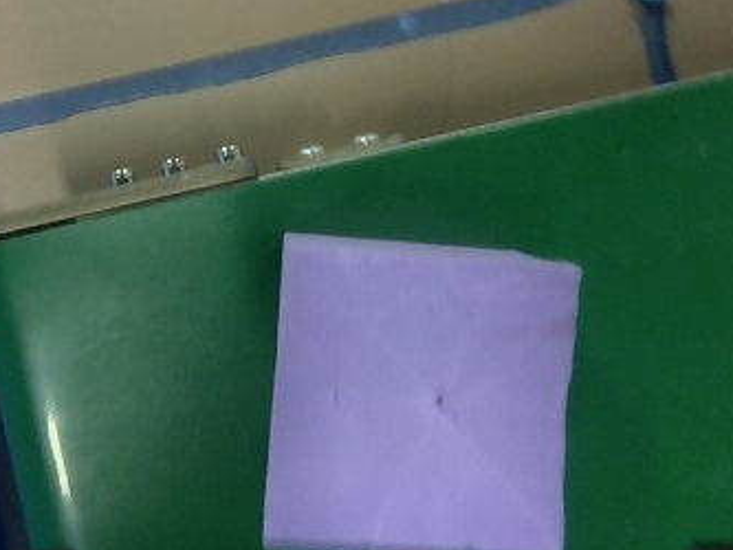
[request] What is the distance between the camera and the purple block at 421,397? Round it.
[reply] 25 cm
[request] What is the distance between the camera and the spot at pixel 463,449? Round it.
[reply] 25 cm
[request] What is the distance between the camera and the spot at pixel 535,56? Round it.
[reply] 33 cm
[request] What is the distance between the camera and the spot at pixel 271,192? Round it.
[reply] 26 cm
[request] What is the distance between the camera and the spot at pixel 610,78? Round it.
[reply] 33 cm
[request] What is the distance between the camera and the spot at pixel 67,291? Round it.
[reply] 25 cm
